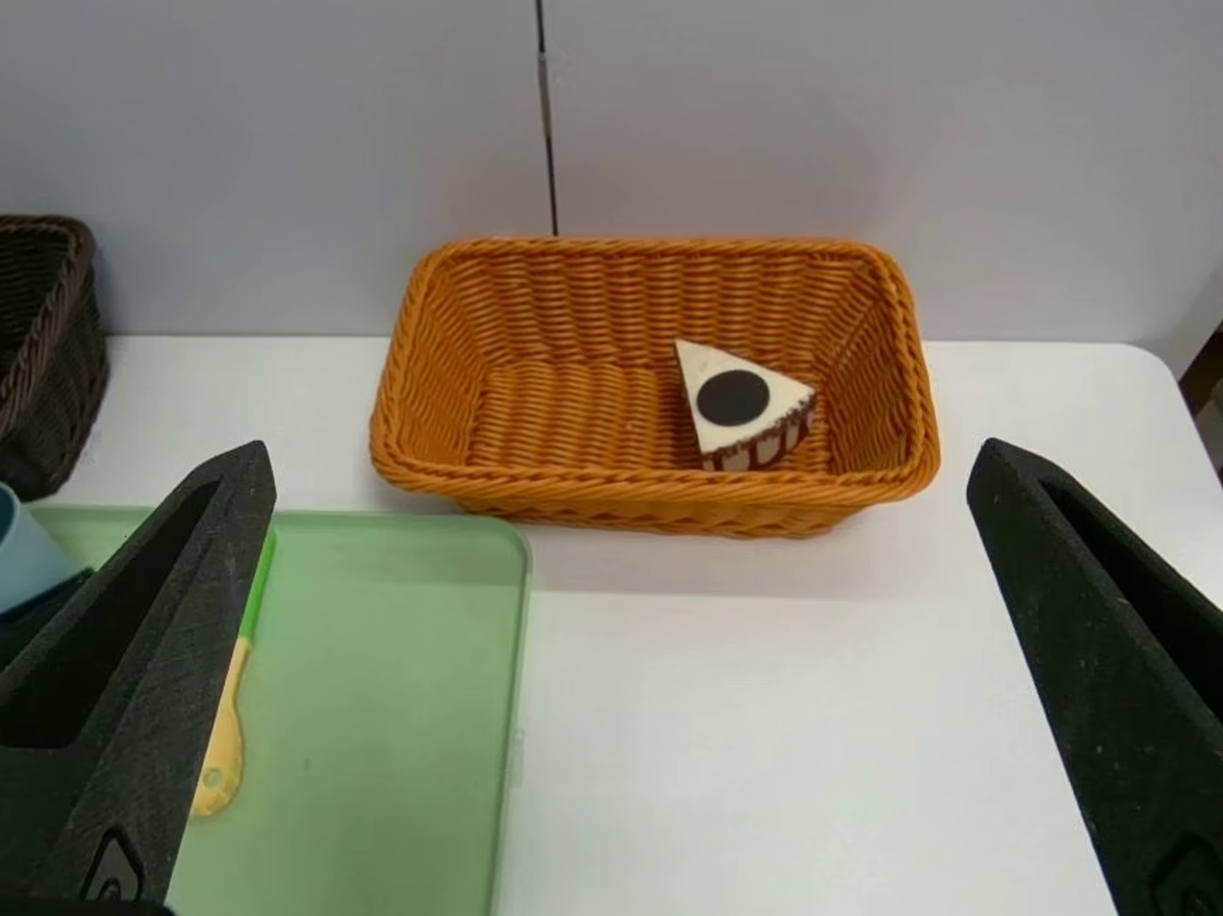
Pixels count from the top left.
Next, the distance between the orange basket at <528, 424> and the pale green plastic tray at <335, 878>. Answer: About 29.4 centimeters.
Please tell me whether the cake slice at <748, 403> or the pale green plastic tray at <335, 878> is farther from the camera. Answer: The cake slice, it's more distant.
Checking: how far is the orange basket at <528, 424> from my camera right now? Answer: The depth is 59.4 centimeters.
